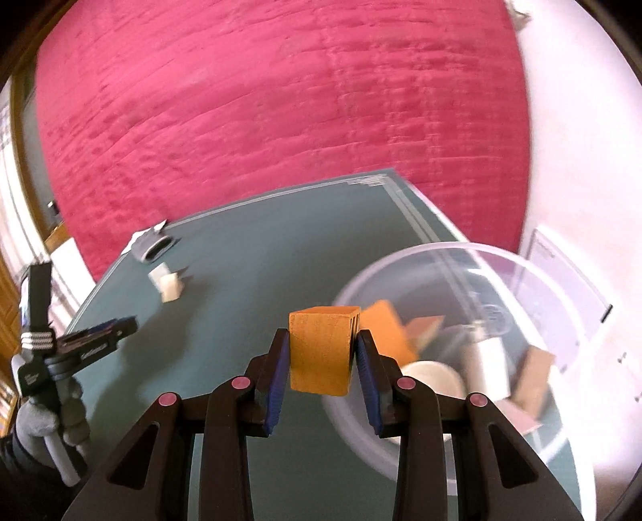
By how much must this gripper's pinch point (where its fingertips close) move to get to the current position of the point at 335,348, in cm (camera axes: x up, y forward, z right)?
(0.1, -1.9, 0.5)

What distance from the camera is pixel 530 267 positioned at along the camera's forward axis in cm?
18.0

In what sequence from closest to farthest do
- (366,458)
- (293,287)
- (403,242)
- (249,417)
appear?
1. (249,417)
2. (366,458)
3. (293,287)
4. (403,242)

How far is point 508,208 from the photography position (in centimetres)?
60.9

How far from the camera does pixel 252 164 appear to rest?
0.558 m

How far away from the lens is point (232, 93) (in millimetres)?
444

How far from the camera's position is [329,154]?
1.809ft

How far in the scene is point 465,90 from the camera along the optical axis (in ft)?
1.393

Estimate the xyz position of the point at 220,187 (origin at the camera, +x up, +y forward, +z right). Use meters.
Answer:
(0.220, 0.582, -0.266)

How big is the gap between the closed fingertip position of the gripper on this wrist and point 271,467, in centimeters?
11.1

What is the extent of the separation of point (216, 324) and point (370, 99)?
1.823ft

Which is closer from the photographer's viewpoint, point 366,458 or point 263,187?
point 366,458

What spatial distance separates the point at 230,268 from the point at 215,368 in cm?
17.1

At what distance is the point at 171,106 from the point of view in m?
0.440

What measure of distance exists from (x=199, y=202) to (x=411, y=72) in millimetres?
643

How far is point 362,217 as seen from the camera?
386 mm

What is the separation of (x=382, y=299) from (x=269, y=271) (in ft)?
0.521

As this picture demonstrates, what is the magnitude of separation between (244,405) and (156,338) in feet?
0.890

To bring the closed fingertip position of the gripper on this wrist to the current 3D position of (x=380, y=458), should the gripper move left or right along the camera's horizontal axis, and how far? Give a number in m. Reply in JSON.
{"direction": "right", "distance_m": 0.030}

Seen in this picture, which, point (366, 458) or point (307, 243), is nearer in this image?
point (366, 458)

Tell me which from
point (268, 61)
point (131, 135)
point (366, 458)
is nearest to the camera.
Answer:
point (366, 458)

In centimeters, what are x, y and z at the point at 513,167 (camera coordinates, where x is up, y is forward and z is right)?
(31.4, 53.2, 58.0)

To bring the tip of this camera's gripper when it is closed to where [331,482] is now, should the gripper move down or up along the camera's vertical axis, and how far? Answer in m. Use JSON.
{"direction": "down", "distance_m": 0.104}

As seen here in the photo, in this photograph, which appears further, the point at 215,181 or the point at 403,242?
the point at 215,181

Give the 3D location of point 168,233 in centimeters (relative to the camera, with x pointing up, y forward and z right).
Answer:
(9.9, 55.3, -40.0)

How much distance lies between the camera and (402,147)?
0.534 meters

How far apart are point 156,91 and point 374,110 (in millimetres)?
567
